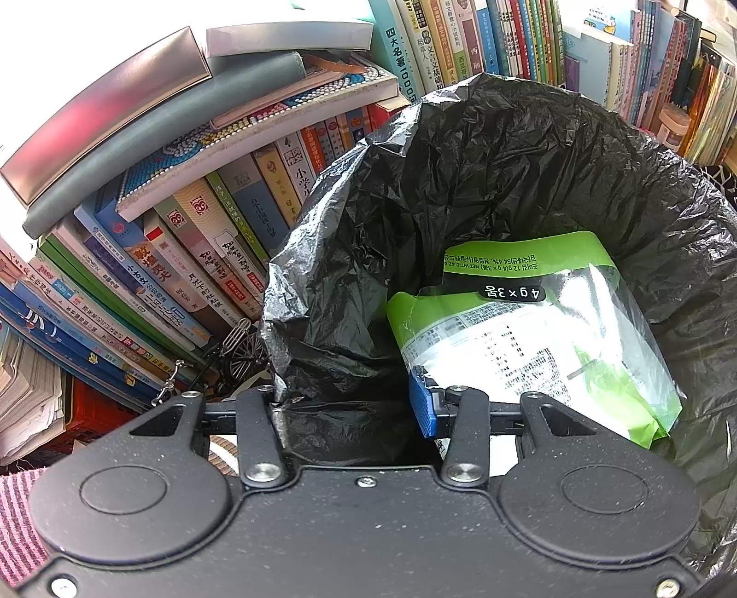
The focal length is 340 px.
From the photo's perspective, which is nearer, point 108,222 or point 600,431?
point 600,431

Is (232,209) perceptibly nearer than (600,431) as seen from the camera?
No

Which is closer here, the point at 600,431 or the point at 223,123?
the point at 600,431

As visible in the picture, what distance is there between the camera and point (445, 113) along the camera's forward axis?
155 millimetres

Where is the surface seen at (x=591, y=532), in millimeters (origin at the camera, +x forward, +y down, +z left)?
(36, 40, -37)

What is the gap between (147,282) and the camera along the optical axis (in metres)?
0.250

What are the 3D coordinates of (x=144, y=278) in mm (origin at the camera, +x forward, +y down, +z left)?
(245, -14, 189)

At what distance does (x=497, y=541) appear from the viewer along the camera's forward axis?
0.131 feet

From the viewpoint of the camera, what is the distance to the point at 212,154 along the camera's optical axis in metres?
0.195

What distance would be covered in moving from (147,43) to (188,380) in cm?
31.8

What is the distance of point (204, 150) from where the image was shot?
0.191m

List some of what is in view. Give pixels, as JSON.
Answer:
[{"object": "crinkled black plastic trash bag", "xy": [506, 175]}]

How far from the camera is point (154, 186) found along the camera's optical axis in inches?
7.54

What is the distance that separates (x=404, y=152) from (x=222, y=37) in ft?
0.440

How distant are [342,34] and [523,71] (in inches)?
9.29

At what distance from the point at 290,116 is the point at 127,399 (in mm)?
314

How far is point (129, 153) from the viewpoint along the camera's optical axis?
17.3 cm

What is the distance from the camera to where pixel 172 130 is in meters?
0.178
